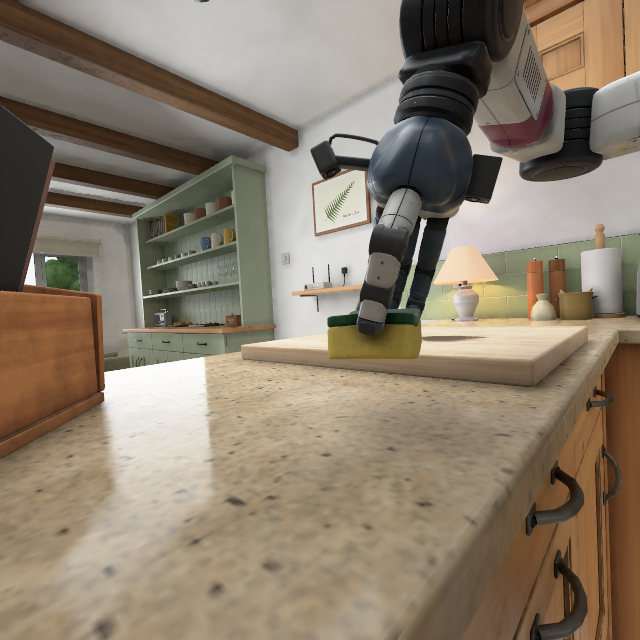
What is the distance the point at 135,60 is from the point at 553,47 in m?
1.783

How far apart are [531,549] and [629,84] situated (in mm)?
517

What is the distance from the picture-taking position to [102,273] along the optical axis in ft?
14.685

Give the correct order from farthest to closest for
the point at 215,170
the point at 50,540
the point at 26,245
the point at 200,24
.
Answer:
1. the point at 215,170
2. the point at 200,24
3. the point at 26,245
4. the point at 50,540

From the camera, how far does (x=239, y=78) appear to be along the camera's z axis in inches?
75.12

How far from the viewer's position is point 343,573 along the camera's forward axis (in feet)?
0.414

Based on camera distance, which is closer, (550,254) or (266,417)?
(266,417)

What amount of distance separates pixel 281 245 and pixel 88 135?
4.583 feet

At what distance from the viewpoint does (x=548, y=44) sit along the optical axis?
1.211 meters

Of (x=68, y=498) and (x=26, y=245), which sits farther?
(x=26, y=245)

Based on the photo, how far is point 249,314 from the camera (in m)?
2.634

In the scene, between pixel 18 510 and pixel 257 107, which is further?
pixel 257 107

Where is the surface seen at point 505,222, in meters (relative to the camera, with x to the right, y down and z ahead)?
(0.859, -0.452, 1.634)

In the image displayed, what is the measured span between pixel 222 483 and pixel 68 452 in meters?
0.143

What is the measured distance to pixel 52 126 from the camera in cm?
210.5

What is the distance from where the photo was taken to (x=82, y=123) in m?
2.219

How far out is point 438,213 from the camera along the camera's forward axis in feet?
0.914

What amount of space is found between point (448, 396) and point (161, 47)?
81.71 inches

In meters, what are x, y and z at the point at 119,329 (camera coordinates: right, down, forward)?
(-2.635, 0.125, 4.636)

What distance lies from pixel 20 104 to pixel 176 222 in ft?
5.545

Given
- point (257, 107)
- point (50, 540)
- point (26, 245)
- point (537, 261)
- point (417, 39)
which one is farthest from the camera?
point (257, 107)

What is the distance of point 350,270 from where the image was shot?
225.9 centimetres

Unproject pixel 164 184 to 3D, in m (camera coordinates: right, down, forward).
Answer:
(-1.487, -1.296, 3.373)
